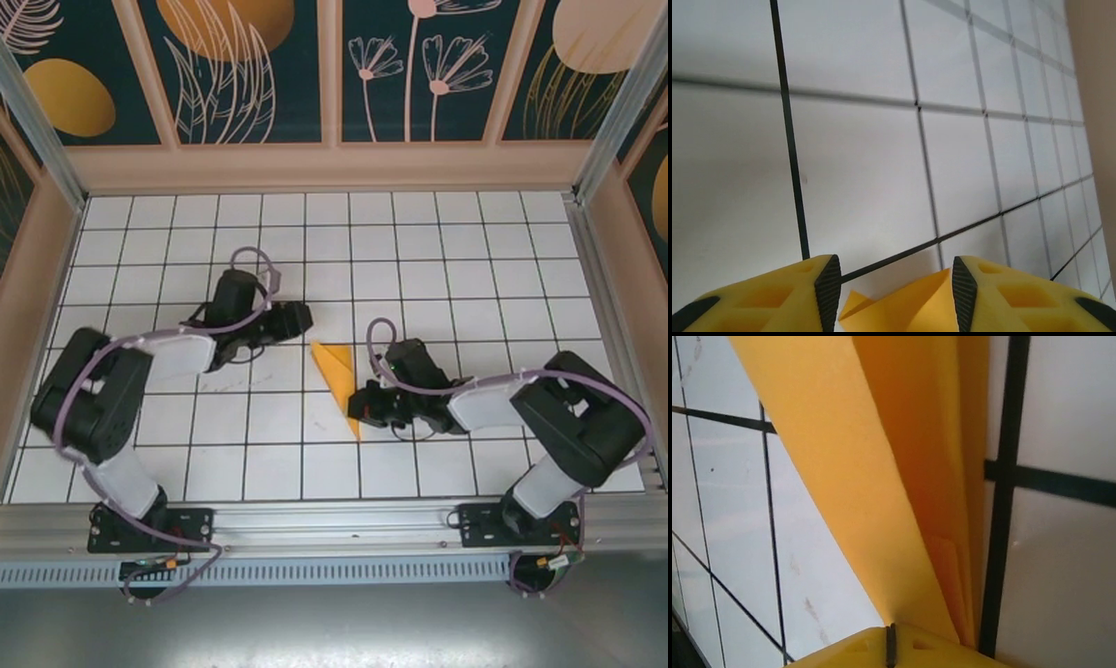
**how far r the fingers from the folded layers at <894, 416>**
56 millimetres

